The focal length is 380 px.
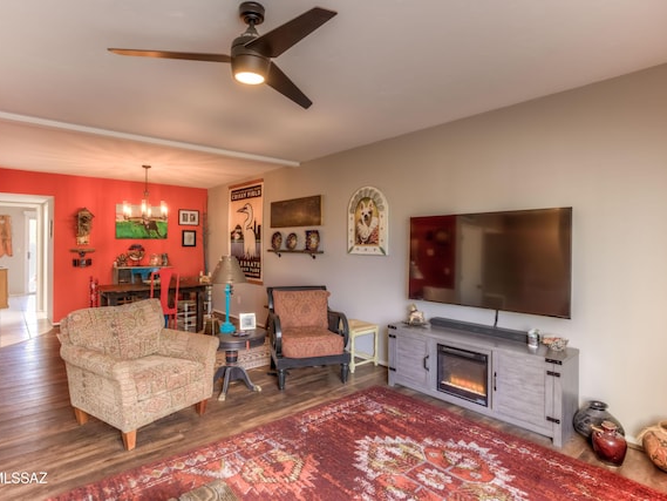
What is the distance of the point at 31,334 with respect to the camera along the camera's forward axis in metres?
5.64

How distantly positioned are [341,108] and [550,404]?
9.54 feet

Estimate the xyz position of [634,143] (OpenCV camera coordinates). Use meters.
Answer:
(2.19, -0.78, 2.84)

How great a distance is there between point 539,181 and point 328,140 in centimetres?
228

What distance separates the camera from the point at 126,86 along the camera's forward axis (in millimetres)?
2863

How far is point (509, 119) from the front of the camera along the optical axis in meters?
3.46

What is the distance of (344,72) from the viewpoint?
2725mm

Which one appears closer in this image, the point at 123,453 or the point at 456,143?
the point at 123,453

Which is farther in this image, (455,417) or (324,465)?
(455,417)

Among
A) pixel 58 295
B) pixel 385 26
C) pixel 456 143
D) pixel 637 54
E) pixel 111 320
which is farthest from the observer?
pixel 58 295

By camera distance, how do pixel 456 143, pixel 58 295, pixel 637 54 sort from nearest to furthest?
pixel 637 54, pixel 456 143, pixel 58 295

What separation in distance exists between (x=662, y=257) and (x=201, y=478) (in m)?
3.38

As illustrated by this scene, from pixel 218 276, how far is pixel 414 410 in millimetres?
2203

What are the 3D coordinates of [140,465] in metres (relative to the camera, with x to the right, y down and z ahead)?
(-1.24, 1.37, 2.38)

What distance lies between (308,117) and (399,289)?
6.91 feet

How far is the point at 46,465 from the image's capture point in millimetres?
2368

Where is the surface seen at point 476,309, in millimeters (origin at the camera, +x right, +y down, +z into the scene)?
(1365, 561, 3676)

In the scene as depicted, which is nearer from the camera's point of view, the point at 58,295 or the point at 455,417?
the point at 455,417

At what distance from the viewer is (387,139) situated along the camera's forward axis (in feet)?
14.6

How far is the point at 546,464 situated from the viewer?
252 cm

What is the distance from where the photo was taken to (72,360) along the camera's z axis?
2.72 m

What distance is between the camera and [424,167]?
4101mm

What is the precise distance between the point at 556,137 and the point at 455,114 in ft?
2.94
